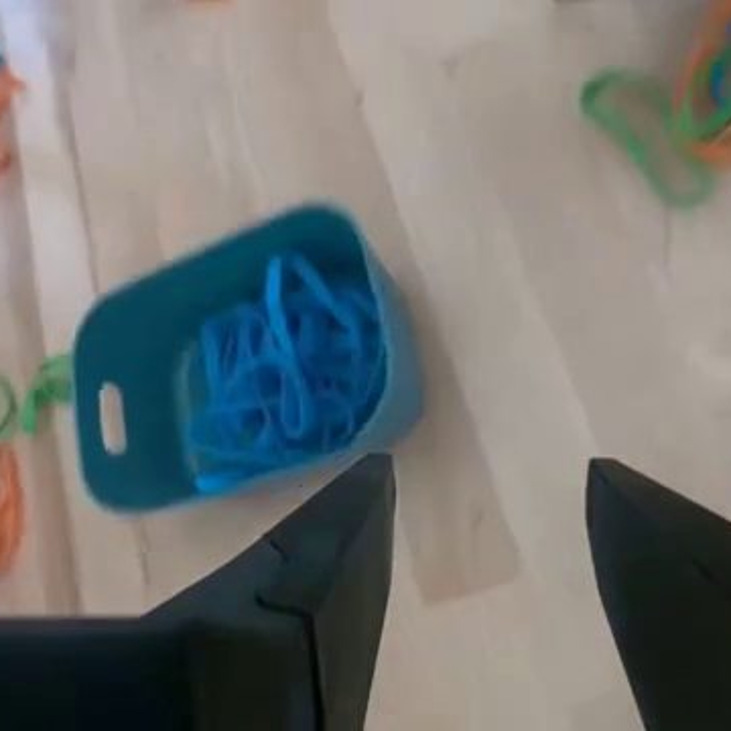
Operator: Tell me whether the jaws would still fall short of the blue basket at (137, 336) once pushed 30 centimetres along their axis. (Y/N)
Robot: N
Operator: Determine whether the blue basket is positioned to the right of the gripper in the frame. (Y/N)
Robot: N
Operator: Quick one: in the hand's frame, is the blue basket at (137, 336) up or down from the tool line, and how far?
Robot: down: 4.2 centimetres
